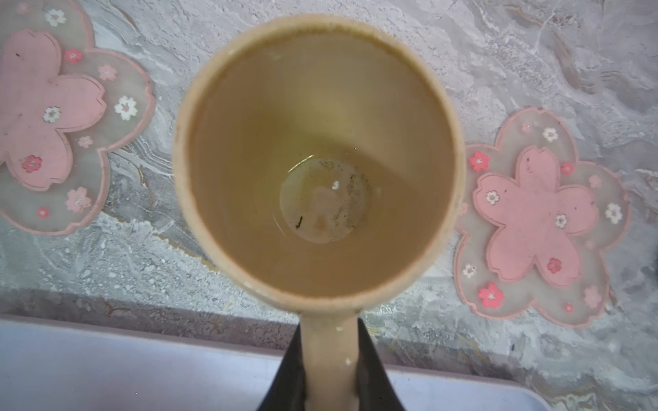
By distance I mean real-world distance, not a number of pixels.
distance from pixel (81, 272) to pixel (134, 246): 1.3 inches
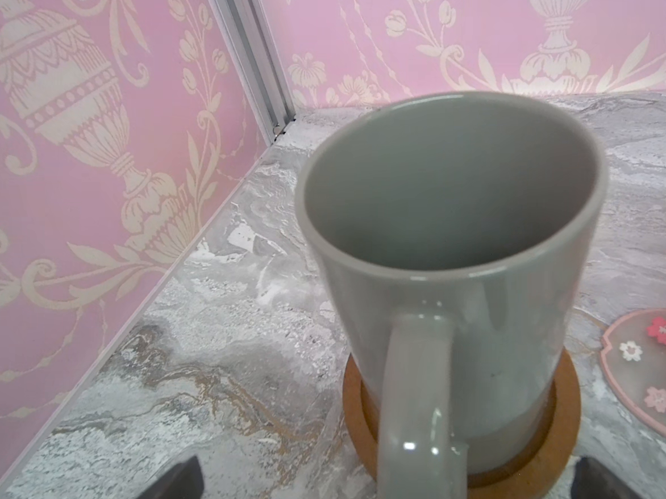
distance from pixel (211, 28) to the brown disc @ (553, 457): 18.1 inches
